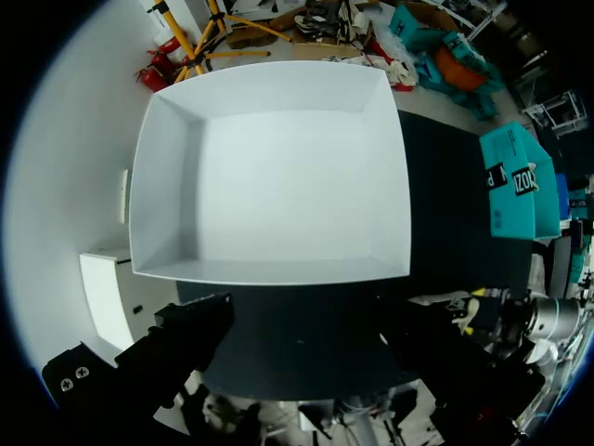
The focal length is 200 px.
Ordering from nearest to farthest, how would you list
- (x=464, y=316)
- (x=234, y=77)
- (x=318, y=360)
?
(x=234, y=77) < (x=464, y=316) < (x=318, y=360)

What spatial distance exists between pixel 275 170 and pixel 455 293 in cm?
48.3

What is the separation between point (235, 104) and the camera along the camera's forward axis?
297 millimetres

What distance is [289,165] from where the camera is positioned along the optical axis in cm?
34.0

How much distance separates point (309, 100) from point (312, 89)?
1.46 inches

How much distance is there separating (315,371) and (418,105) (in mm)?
1685

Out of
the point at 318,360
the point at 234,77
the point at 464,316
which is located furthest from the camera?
the point at 318,360

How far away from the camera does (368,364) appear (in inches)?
13.87

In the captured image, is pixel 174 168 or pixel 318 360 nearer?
pixel 174 168

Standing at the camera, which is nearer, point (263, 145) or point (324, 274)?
point (324, 274)

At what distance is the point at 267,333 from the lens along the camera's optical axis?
1.133 feet

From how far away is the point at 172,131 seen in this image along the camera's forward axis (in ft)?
0.897

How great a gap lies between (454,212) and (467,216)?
51 millimetres

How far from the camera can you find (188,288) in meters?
0.340

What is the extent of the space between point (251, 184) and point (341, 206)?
6.58 inches

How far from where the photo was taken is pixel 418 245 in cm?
35.0

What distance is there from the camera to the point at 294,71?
0.219 m

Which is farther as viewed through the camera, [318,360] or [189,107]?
[318,360]

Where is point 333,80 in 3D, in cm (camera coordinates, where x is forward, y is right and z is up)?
(24.0, 4.3, 23.5)

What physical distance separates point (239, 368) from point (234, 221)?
33.0 cm

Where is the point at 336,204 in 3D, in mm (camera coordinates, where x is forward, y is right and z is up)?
(344, 54, 45)

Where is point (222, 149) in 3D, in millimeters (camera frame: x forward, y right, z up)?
(335, -164, 159)

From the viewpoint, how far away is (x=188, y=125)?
1.067 feet
